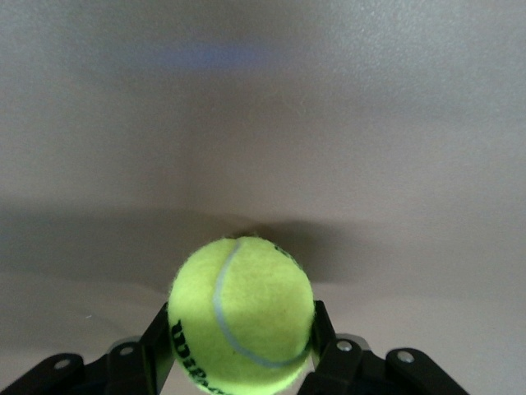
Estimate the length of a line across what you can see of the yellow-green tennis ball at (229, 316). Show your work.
Real size ≈ 5.8 cm
Endpoints: (168, 316), (313, 316)
Size in pixels = 313 - 168 = 145 px
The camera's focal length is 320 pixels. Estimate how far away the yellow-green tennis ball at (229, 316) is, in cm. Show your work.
Depth = focal length · real size / size in pixels = 320 · 5.8 / 145 = 12.8 cm
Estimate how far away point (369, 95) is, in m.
0.128
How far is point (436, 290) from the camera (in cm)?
17.7
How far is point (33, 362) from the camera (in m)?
0.211
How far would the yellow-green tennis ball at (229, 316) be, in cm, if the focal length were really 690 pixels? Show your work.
Depth = focal length · real size / size in pixels = 690 · 5.8 / 145 = 27.6 cm
